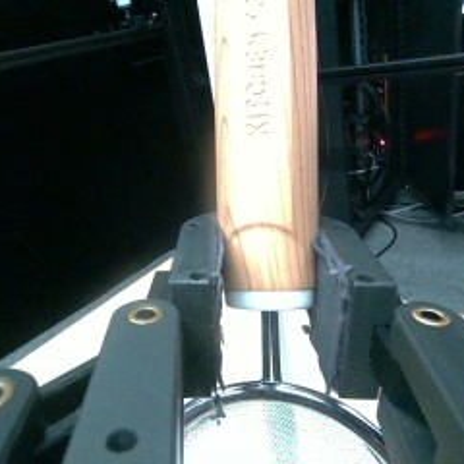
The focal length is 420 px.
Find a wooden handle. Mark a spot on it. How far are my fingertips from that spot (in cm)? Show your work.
Where the fingertips would meet: pixel (254, 256), depth: about 11.2 cm
Wooden handle: pixel (265, 28), depth: about 9.4 cm
Forward = object depth - fingertip depth = 9.4 - 11.2 = -1.8 cm
Right of the fingertips: about 0.1 cm
Down from the fingertips: about -5.2 cm
Straight-line distance = sqrt(forward^2 + right^2 + down^2) = sqrt((-1.8)^2 + 0.1^2 + (-5.2)^2) = 5.5 cm
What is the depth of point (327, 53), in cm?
145.5
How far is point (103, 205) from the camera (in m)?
1.332
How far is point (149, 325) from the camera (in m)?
0.067
